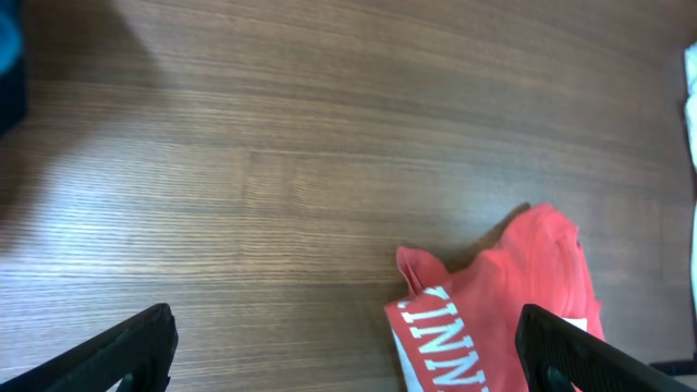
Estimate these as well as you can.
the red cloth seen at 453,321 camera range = 270 millimetres
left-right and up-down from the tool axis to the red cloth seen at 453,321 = right 81 millimetres, down 133 millimetres
